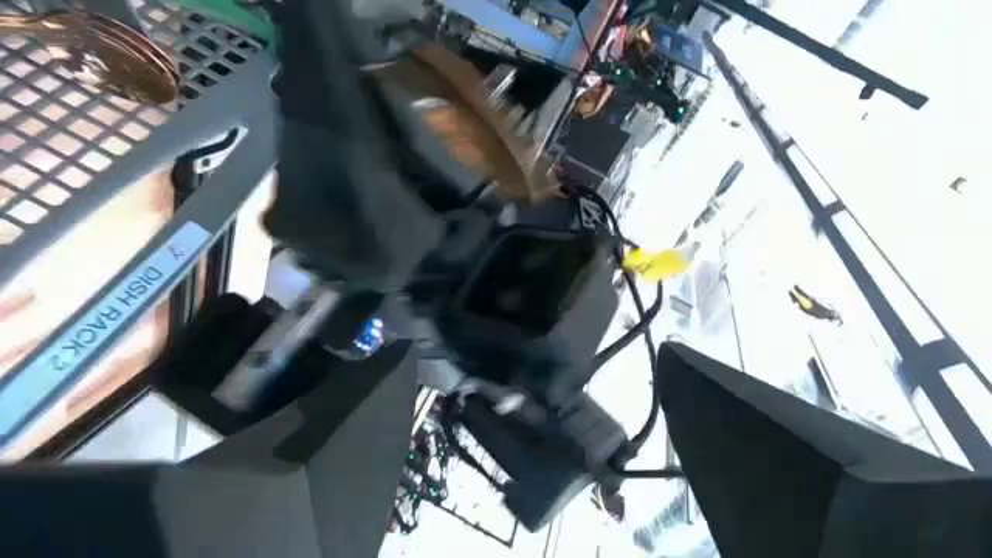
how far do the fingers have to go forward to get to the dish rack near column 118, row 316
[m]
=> 0.085
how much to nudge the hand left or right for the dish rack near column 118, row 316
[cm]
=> left by 16.0
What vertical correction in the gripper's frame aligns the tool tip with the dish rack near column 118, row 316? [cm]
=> down by 2.9
